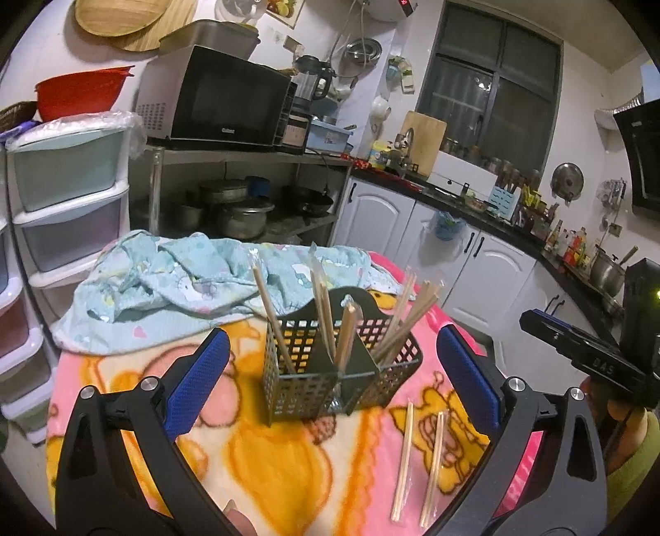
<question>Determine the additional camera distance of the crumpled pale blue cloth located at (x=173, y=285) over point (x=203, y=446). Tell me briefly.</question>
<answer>169 millimetres behind.</answer>
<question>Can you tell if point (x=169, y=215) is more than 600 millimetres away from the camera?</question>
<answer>yes</answer>
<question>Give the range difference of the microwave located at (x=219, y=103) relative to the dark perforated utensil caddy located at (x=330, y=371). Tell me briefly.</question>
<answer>Looks like 288 millimetres.</answer>
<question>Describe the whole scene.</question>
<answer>This is a home kitchen with white cabinets, a dark worktop along the right and a metal shelf holding a microwave and pots. In front is a surface covered with a brightly patterned cloth, with a crumpled pale blue cloth and a dark basket of chopsticks on it. Stacked plastic drawers stand on the left, and black gripper jaws with blue pads show at the bottom.</answer>
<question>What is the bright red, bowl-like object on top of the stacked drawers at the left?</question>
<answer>It is a red plastic basin or colander.</answer>
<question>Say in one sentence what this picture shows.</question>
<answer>A gripper with blue pads reaches towards a dark basket of wrapped chopsticks on a colourful cloth in a kitchen.</answer>
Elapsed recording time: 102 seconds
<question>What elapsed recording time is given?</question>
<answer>102 seconds</answer>
